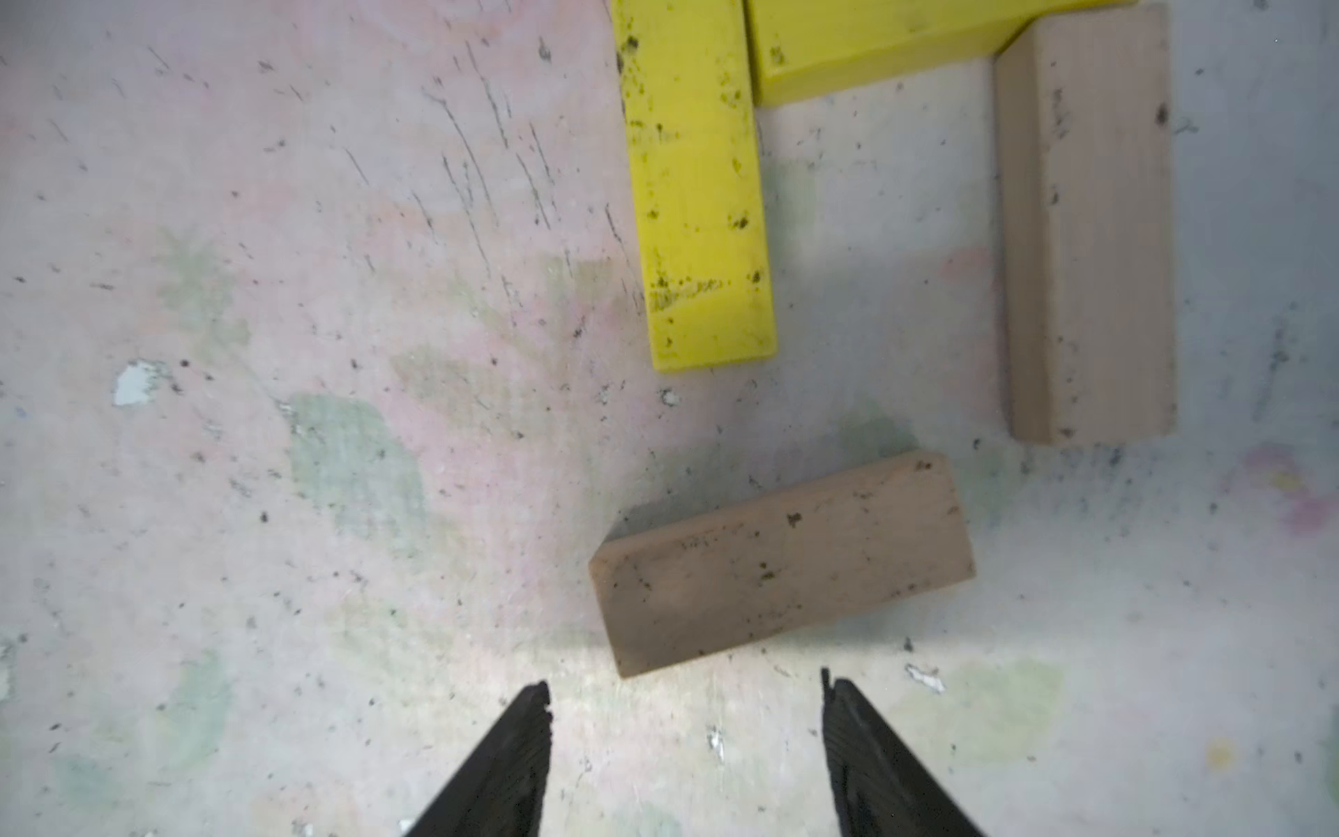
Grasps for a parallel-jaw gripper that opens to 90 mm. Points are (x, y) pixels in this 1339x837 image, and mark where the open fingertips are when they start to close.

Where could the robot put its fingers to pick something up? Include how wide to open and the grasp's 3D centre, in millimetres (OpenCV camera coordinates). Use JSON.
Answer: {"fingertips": [[742, 451], [796, 651]], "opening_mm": 51, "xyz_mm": [24, 28, 122]}

